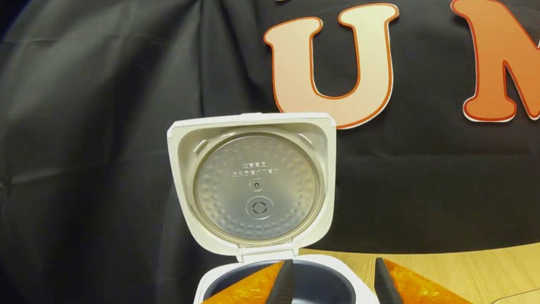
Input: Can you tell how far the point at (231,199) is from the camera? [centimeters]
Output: 35.0
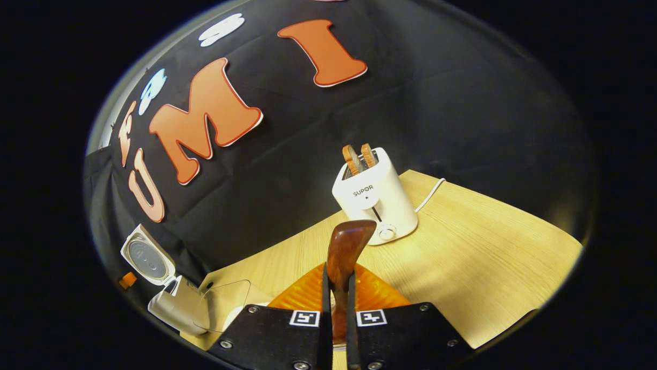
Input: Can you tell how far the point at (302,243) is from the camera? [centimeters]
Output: 49.6
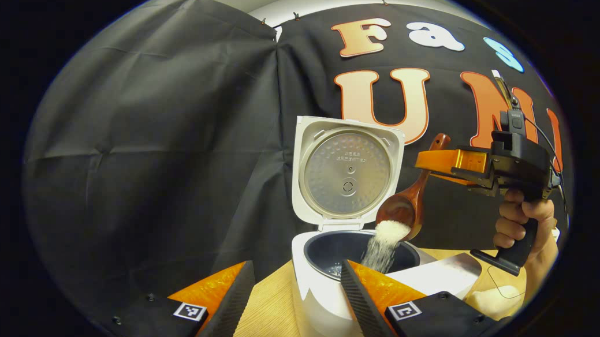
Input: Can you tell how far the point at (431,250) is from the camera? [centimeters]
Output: 44.0
